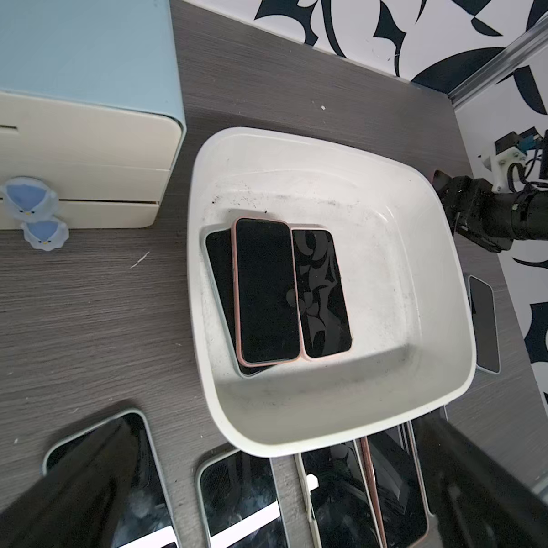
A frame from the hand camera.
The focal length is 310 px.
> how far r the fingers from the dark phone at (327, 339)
10.9 inches
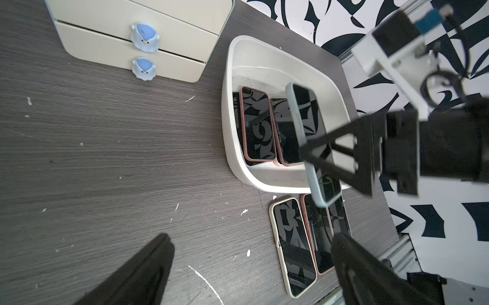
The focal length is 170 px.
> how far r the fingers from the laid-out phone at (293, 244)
10.8 inches
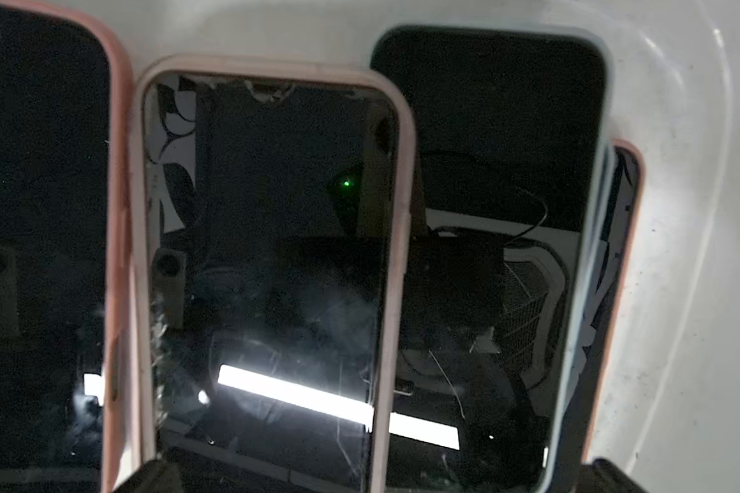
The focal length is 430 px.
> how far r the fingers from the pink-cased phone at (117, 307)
3.7 inches
